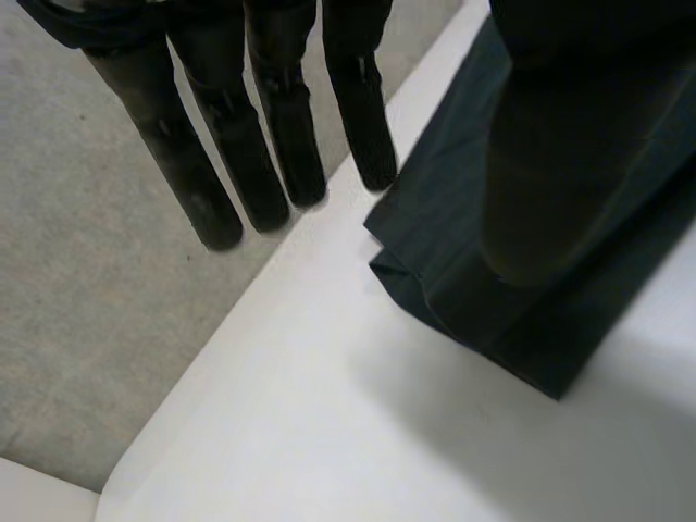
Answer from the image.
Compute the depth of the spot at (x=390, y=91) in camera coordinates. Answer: 724 mm
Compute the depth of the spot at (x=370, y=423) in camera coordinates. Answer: 263 mm
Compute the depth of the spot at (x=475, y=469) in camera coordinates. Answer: 191 mm
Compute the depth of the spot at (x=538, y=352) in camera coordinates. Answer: 202 mm
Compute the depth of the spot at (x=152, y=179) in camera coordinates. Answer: 602 mm
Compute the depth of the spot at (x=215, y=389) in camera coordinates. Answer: 498 mm
